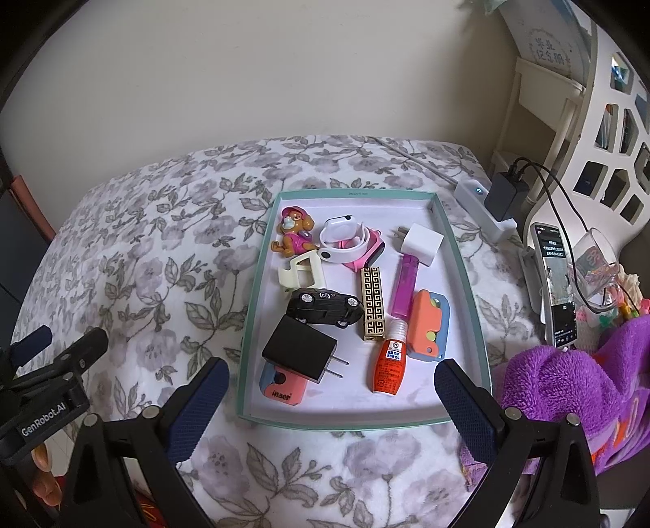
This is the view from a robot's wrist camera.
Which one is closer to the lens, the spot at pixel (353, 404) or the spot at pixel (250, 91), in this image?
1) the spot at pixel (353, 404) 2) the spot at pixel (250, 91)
1

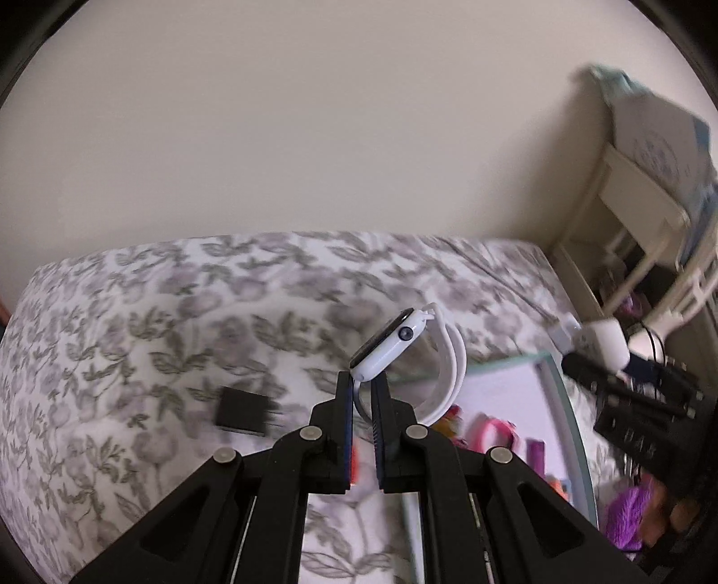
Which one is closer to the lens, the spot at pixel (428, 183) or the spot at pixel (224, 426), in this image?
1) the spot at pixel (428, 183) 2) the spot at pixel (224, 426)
2

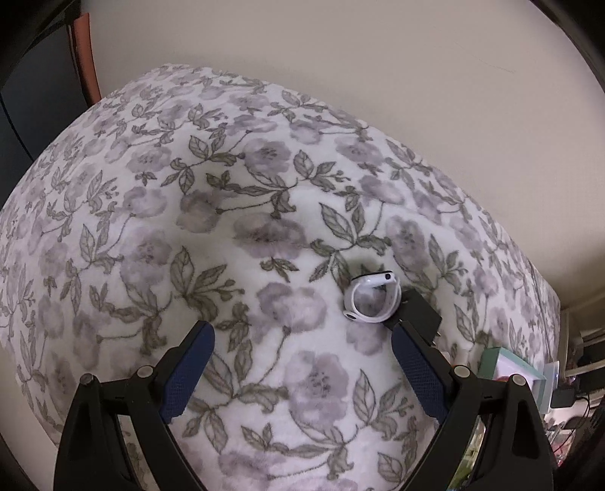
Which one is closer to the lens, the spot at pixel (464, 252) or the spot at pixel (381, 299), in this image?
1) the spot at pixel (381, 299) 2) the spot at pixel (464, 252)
1

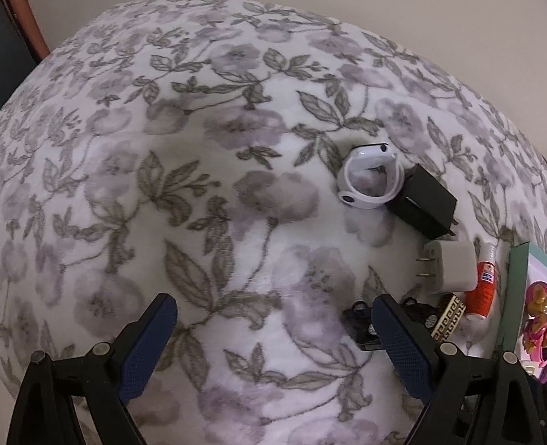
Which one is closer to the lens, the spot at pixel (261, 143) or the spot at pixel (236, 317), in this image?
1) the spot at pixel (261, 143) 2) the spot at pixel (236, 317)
2

